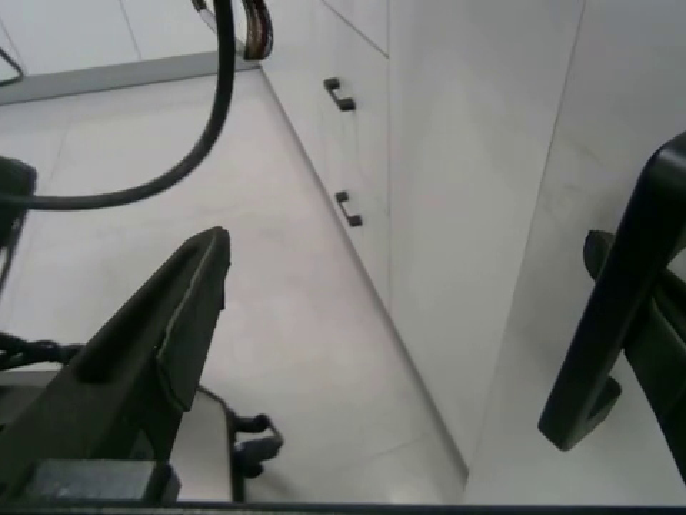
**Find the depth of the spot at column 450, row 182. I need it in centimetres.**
45.3 cm

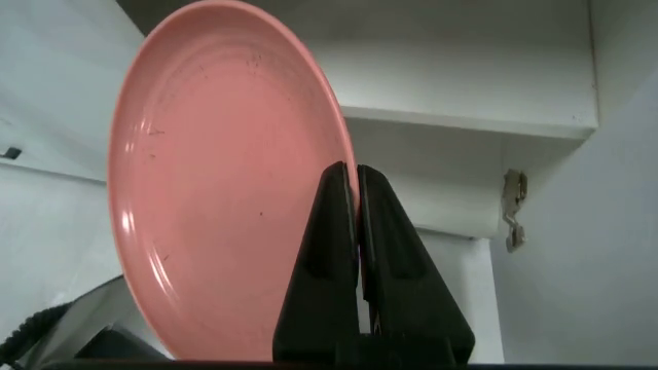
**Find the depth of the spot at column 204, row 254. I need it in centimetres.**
18.5 cm

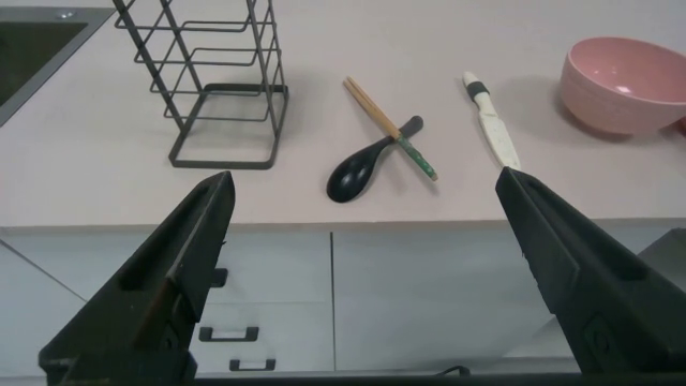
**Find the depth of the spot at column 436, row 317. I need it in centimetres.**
61.8 cm

